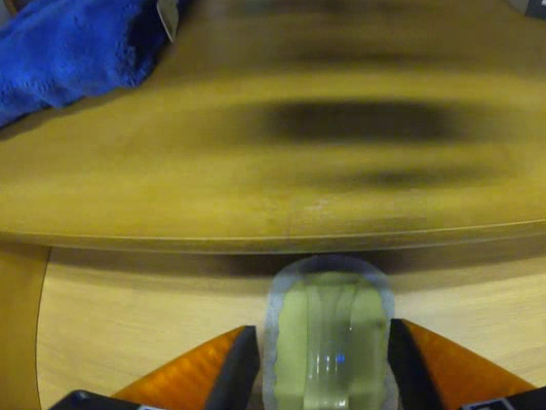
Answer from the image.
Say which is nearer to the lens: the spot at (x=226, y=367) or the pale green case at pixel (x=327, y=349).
The spot at (x=226, y=367)
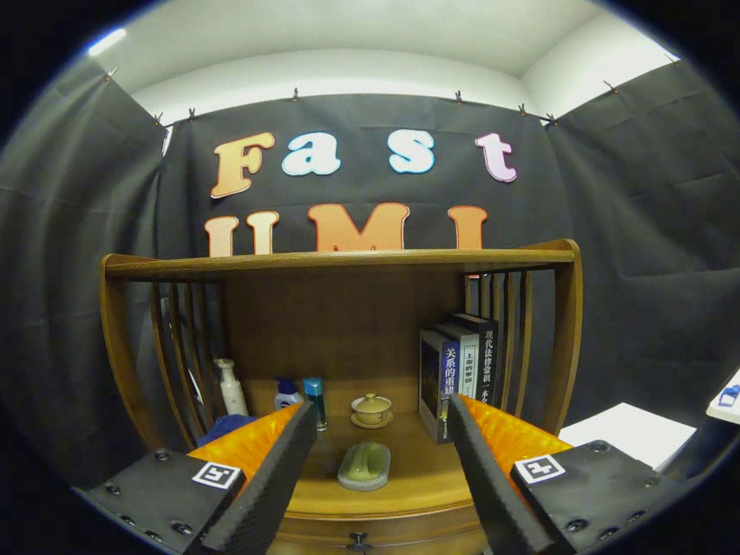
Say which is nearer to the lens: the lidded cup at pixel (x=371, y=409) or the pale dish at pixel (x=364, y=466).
The pale dish
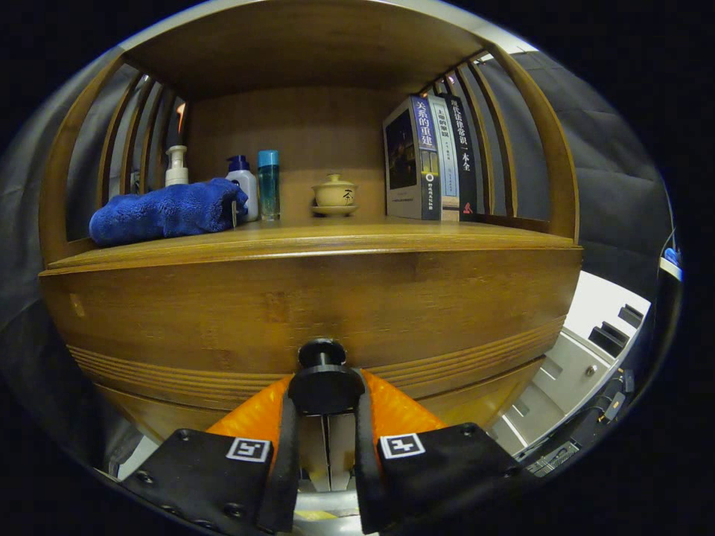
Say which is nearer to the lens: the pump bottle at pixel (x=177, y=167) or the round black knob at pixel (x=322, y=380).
The round black knob
